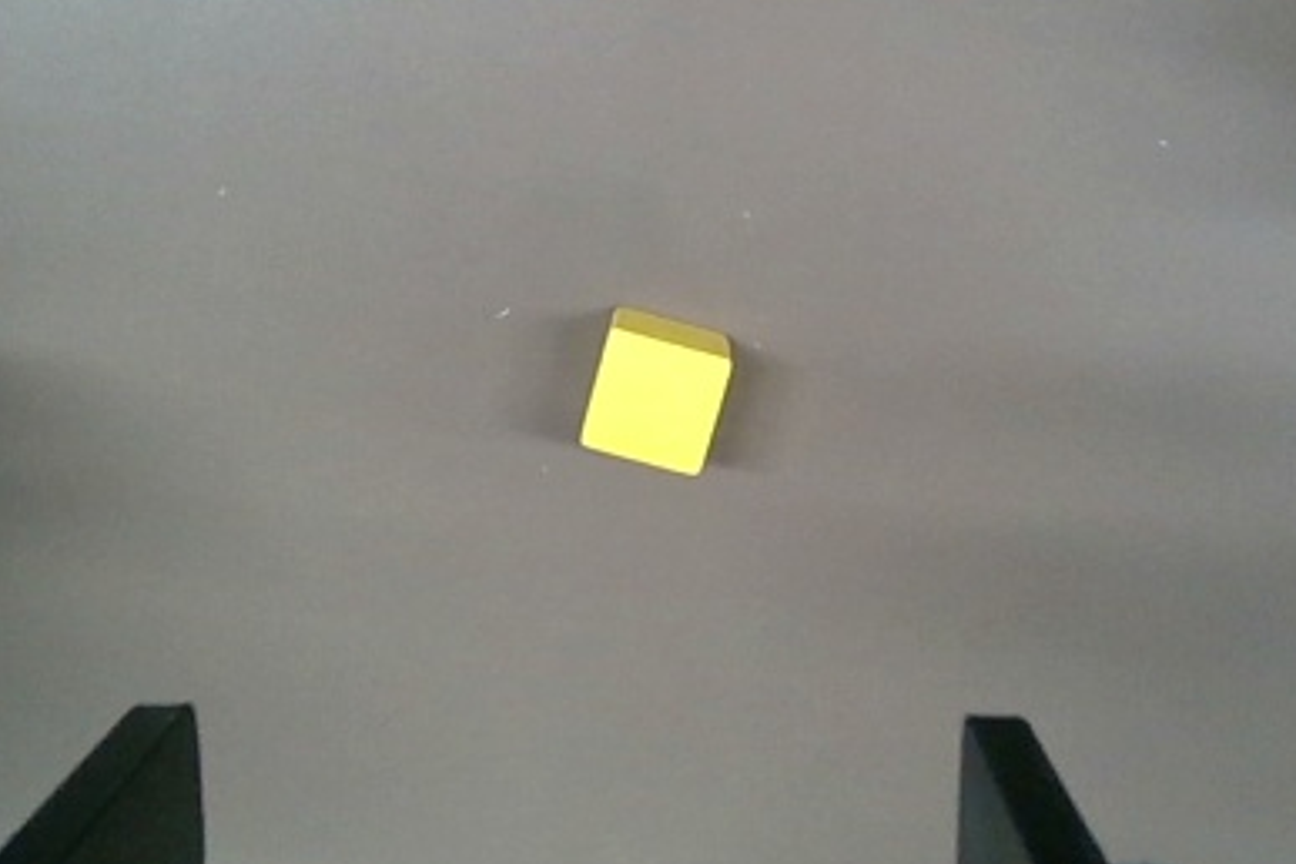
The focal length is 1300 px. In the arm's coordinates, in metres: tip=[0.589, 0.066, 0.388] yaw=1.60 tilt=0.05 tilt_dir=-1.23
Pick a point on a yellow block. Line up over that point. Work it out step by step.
Yellow block: at (664, 370)
Spot straight below the gripper: (690, 294)
Error right in the image ≈ -0.009 m
Error up in the image ≈ -0.023 m
Image right, in the arm's axes = (cos(yaw), sin(yaw)) = (cos(1.60), sin(1.60)) = (-0.029, 1.000)
Image up, in the arm's axes = (-sin(yaw), cos(yaw)) = (-1.000, -0.029)
Move = error right × image right + error up × image up = -0.009 × (-0.029, 1.000) + (-0.023) × (-1.000, -0.029) = (0.023, -0.008) m
Target = tip + move = (0.589, 0.066) + (0.023, -0.008) = (0.612, 0.058) m
Distance to move = √(0.023² + (-0.008)²) = 0.024 m
Already lined up (within 0.02 m)? 0.024 ≥ 0.02, so no
